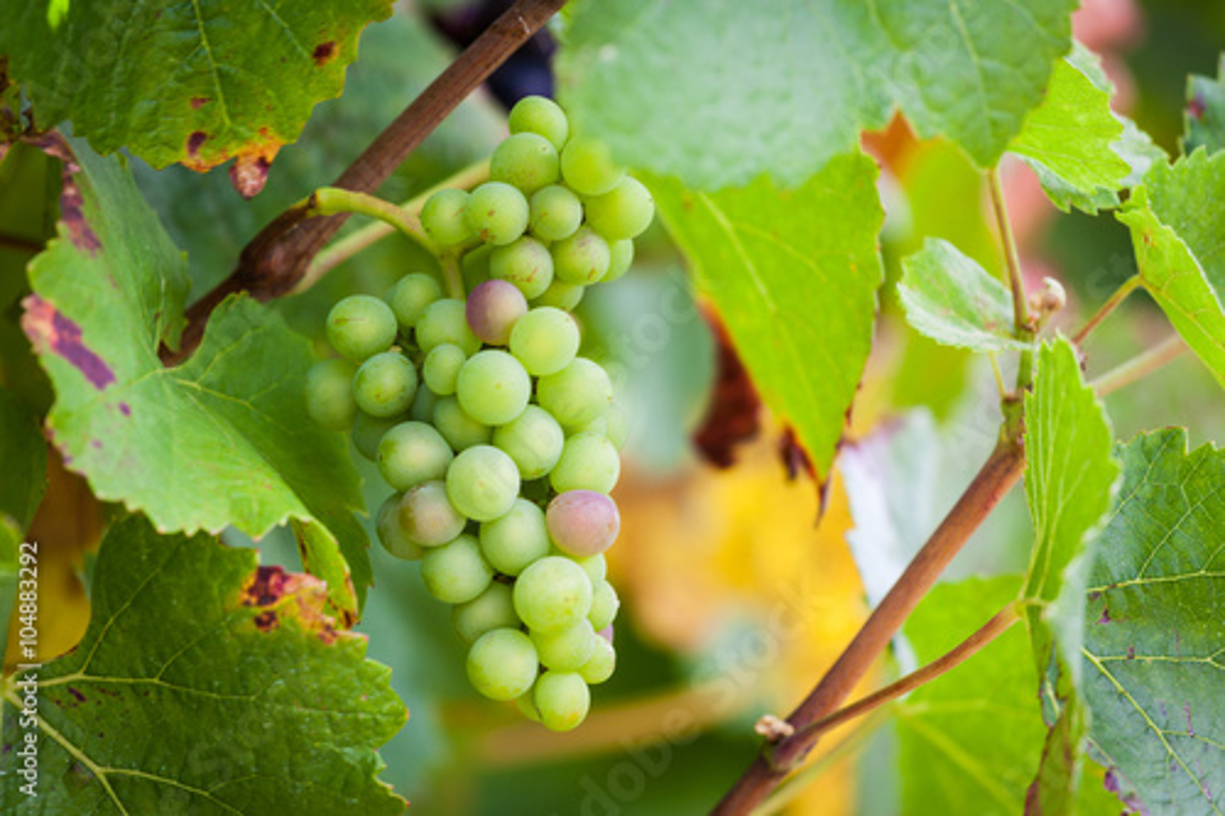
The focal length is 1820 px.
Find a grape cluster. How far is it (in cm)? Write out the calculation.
Pixel: (503, 412)
Endpoints: (503, 697), (513, 113)
Span in the image = sqrt((513 - 503)**2 + (697 - 113)**2) = 584 px
Actual span ~ 10.0 cm
Depth = focal length * actual span / span in the image = 1820 * 10.0 / 584 = 31.2 cm
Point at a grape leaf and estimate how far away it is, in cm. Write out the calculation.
Pixel: (194, 405)
Endpoints: (57, 238), (356, 611)
Span in the image = sqrt((356 - 57)**2 + (611 - 238)**2) = 478 px
Actual span ~ 7.8 cm
Depth = focal length * actual span / span in the image = 1820 * 7.8 / 478 = 29.7 cm
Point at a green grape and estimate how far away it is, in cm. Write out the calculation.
Pixel: (552, 594)
Endpoints: (515, 611), (586, 577)
Span in the image = sqrt((586 - 515)**2 + (611 - 577)**2) = 79 px
Actual span ~ 1.3 cm
Depth = focal length * actual span / span in the image = 1820 * 1.3 / 79 = 29.9 cm
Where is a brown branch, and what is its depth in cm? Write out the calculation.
Pixel: (880, 626)
Endpoints: (733, 812), (1017, 439)
Span in the image = sqrt((1017 - 733)**2 + (812 - 439)**2) = 469 px
Actual span ~ 9.1 cm
Depth = focal length * actual span / span in the image = 1820 * 9.1 / 469 = 35.3 cm
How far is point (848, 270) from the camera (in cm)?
36.9
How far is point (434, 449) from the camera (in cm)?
30.9
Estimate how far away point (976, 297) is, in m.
0.363
